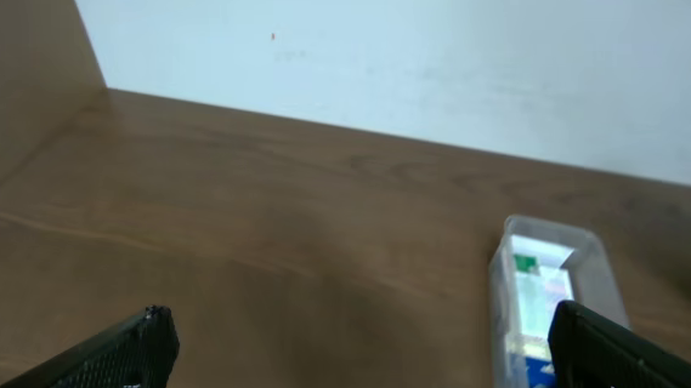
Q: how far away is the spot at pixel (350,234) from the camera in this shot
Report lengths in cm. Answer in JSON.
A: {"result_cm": 61.6}
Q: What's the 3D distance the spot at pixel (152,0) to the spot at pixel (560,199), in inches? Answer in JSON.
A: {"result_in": 31.8}
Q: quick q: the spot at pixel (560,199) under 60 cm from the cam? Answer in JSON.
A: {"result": false}
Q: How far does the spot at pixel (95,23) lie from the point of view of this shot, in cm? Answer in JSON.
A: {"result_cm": 71.8}
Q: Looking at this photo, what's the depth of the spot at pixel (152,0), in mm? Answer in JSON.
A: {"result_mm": 673}
